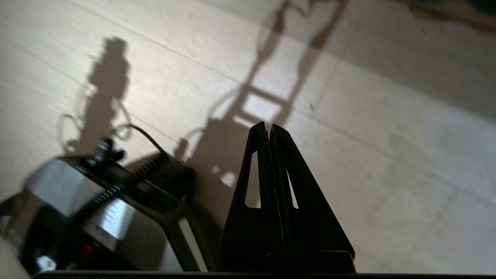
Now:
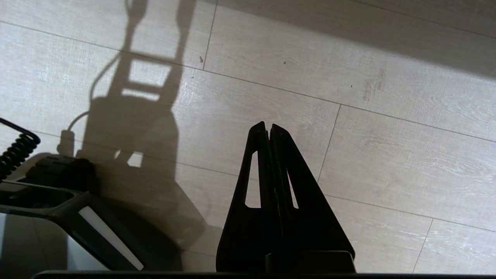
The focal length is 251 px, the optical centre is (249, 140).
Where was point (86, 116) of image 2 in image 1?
[202, 132]
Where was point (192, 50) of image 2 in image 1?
[304, 96]
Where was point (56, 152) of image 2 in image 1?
[173, 155]
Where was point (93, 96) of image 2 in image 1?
[212, 117]
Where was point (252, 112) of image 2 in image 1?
[348, 168]
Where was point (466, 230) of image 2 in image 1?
out of view
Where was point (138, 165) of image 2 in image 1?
[230, 184]
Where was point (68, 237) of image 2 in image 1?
[167, 242]
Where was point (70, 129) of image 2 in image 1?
[188, 139]
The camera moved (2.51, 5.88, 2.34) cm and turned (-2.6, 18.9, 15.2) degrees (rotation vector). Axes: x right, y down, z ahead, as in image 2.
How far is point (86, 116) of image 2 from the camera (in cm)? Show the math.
Match in image 1: (202, 132)
Lens distortion: small
Without the rotation = (202, 132) rotated by (2.6, -18.9, -15.2) degrees = (106, 145)
Disparity in y = 145 - 116 = 29 px
Pixels from centre = 145 - 140 = 5 px
Depth = (focal length · move down - pixels from centre · move ahead) / disparity = (251 · 5.88 - 5 · 2.34) / 29 = (1475.88 - 11.7) / 29 = 1464.18 / 29 = 50.5 cm
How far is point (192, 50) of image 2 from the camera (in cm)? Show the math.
Match in image 1: (304, 96)
Lens distortion: small
Without the rotation = (304, 96) rotated by (2.6, -18.9, -15.2) degrees = (206, 83)
Disparity in y = 83 - 50 = 33 px
Pixels from centre = 83 - 140 = -57 px
Depth = (focal length · move down - pixels from centre · move ahead) / disparity = (251 · 5.88 - (-57) · 2.34) / 33 = (1475.88 - (-133.38)) / 33 = 1609.26 / 33 = 48.8 cm
